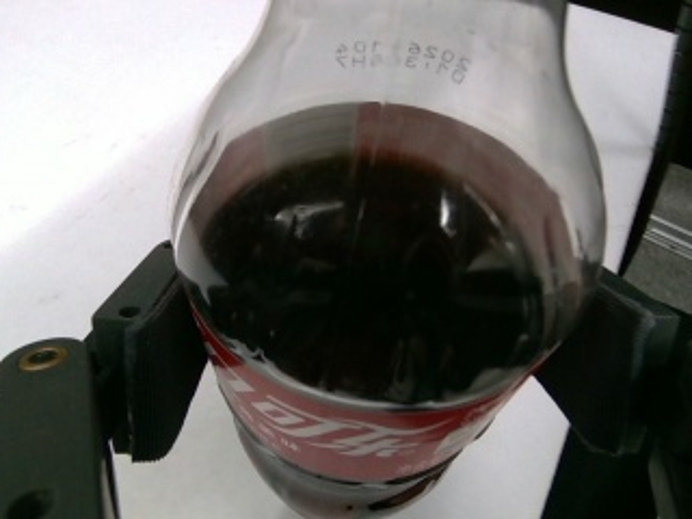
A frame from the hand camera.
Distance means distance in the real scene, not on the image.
The distance from pixel (148,470) to pixel (78,217) is thirteen centimetres.
The additional distance from the camera to pixel (94,122), beyond pixel (83,364), is twenty centimetres.
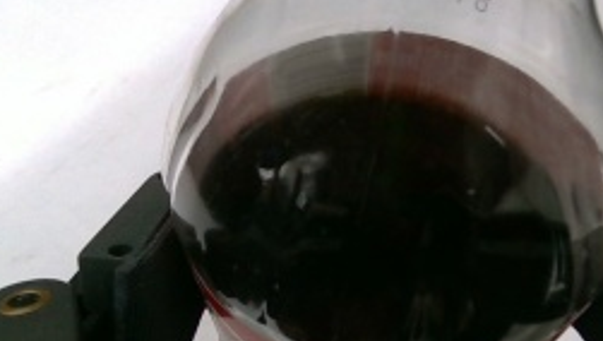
The distance from pixel (303,135) to pixel (154,207) is four centimetres.
